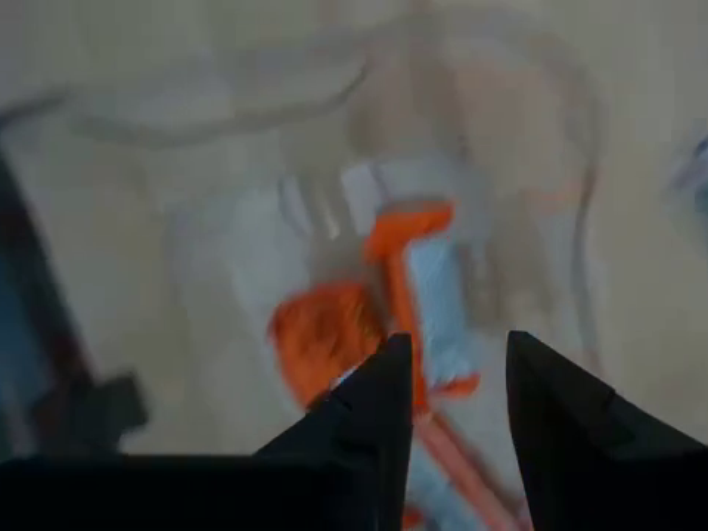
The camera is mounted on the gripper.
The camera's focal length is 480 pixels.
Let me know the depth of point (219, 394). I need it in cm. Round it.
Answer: 23 centimetres from the camera.
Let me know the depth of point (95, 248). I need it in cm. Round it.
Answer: 23 centimetres from the camera.
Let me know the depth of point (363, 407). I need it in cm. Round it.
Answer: 7 centimetres from the camera.
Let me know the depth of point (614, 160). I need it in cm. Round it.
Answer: 20 centimetres from the camera.
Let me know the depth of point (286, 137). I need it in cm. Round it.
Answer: 22 centimetres from the camera.
